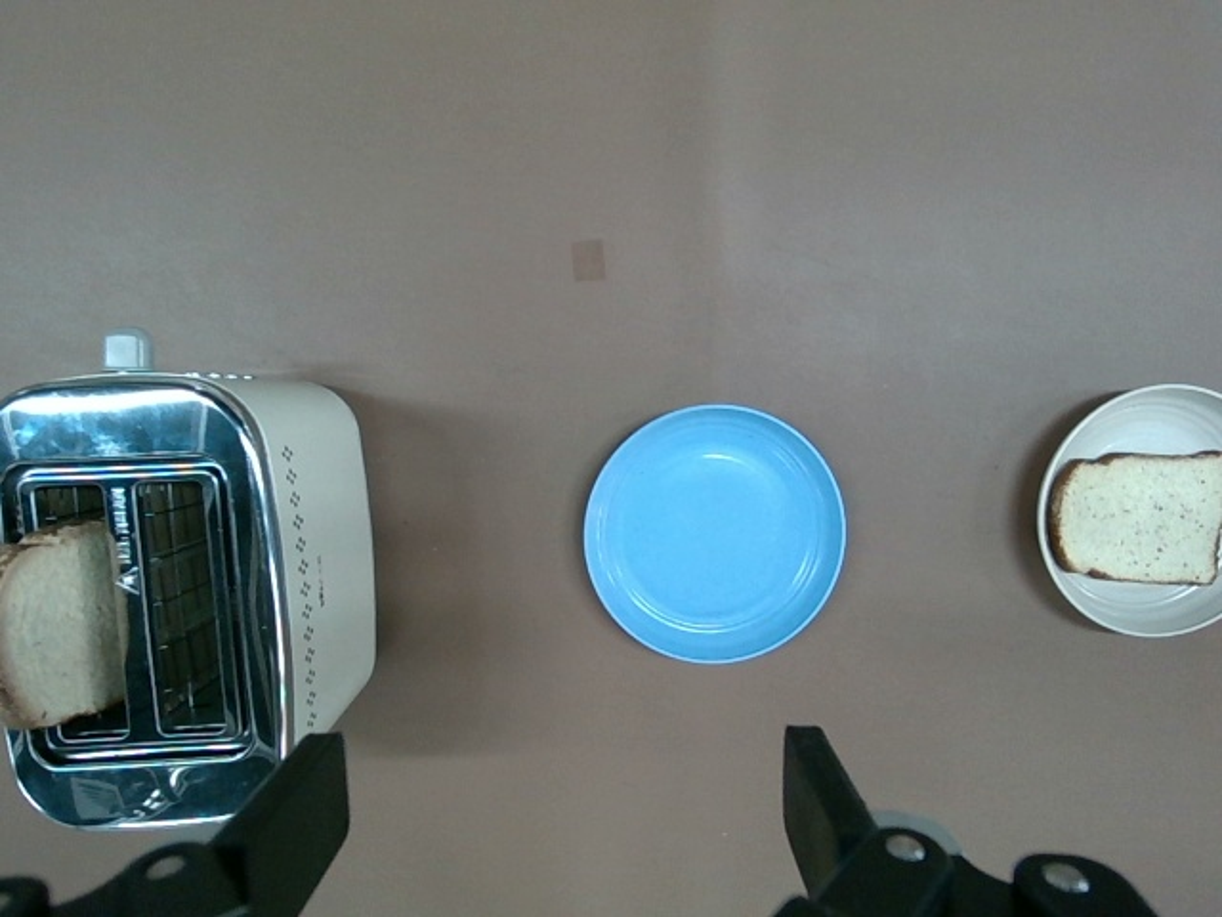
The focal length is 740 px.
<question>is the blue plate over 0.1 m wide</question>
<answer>yes</answer>
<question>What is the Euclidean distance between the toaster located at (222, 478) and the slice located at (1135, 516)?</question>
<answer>Best guess: 0.640 m.</answer>
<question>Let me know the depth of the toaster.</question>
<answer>Around 0.386 m.</answer>
